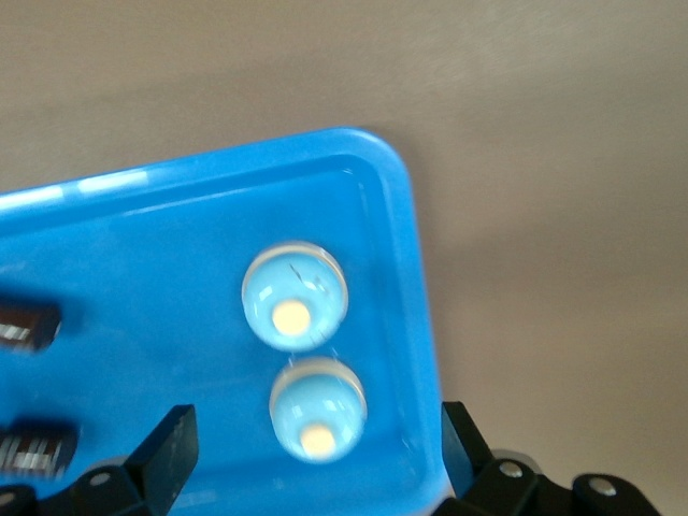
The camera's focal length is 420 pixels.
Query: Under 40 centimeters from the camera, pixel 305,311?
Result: yes
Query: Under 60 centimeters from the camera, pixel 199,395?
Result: yes
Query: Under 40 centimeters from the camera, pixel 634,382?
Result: yes
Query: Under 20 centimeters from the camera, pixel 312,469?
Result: no
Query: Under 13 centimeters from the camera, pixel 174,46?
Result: no
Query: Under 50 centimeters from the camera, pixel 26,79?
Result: yes
